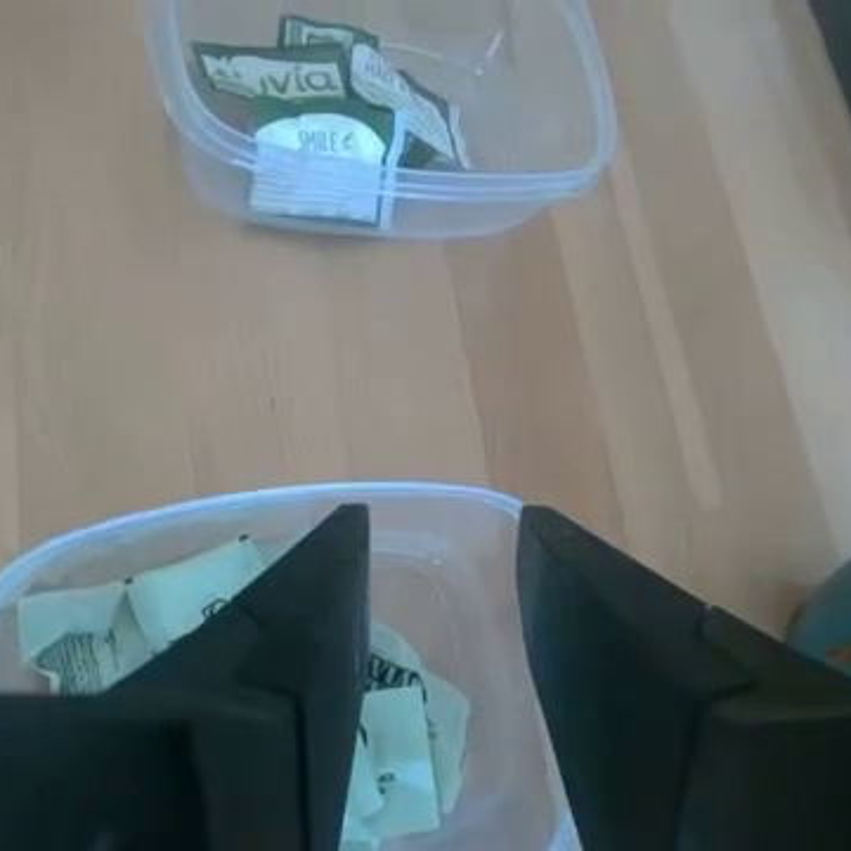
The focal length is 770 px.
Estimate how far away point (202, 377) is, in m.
0.23
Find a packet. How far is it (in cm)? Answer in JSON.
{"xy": [301, 72], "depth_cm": 25.4}
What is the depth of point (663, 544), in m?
0.27
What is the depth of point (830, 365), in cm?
32.0
